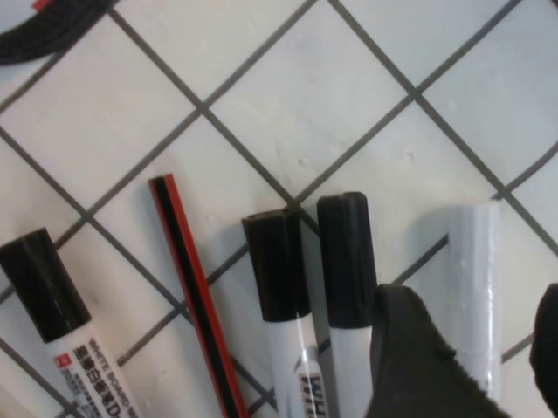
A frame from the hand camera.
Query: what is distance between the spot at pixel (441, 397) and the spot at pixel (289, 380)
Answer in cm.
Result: Roughly 8.7 centimetres.
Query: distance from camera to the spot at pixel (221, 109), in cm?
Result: I'd estimate 15.6 centimetres.
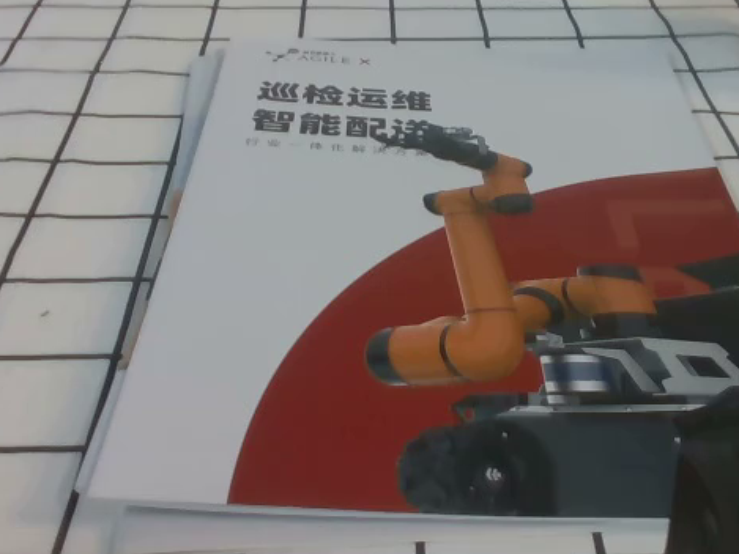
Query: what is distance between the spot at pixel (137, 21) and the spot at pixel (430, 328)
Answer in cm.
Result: Roughly 28.9 centimetres.
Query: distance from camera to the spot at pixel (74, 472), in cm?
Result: I'd estimate 27.7 centimetres.
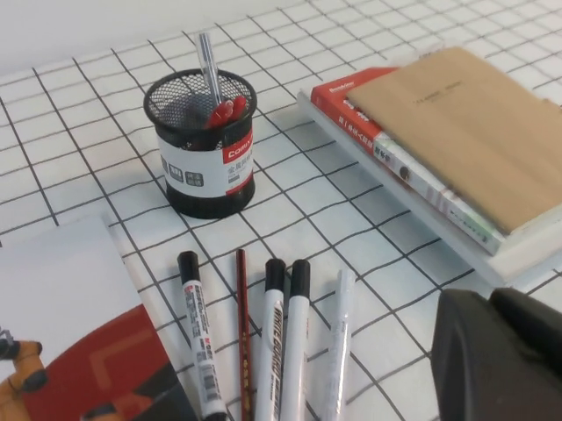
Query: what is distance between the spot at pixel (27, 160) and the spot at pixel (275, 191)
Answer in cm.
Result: Roughly 24.6 centimetres.
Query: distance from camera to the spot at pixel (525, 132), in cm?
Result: I'd estimate 45.9 centimetres.
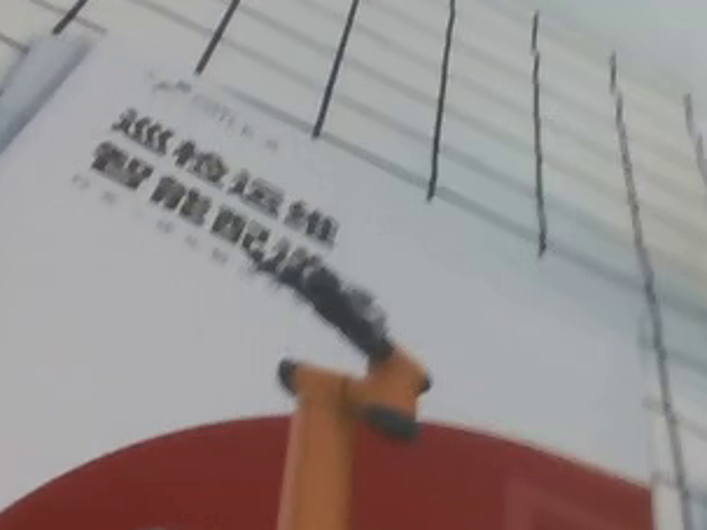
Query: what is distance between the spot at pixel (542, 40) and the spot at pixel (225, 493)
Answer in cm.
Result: Roughly 44.7 centimetres.
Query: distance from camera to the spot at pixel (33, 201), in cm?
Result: I'd estimate 40.0 centimetres.
